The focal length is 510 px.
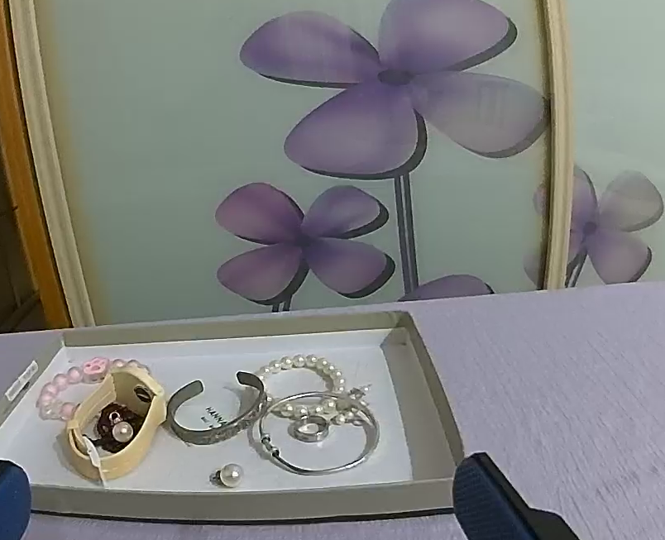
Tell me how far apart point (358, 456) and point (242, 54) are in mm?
601

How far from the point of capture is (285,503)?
0.742 feet

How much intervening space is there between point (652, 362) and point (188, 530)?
0.364 m

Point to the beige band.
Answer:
(112,432)

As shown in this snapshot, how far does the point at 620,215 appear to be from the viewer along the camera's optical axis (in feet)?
2.828

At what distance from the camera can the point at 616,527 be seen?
8.37 inches

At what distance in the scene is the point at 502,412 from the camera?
31.5cm

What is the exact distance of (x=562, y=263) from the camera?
0.832 meters

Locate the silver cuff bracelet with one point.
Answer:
[216, 420]

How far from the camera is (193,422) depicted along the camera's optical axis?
31.7 centimetres

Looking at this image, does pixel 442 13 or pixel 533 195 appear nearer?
pixel 442 13

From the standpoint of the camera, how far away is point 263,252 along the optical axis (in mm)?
796

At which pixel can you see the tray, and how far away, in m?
[439, 420], 0.291 m

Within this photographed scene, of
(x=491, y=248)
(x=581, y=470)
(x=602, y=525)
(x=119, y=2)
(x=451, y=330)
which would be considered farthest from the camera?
(x=491, y=248)

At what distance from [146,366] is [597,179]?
815mm

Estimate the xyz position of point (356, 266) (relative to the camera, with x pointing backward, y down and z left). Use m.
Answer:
(-0.819, -0.006, -0.039)

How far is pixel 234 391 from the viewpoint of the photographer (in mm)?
349

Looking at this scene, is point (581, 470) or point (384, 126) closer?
point (581, 470)

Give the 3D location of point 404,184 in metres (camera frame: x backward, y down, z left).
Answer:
(-0.779, -0.131, -0.112)

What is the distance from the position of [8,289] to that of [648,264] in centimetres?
260.1
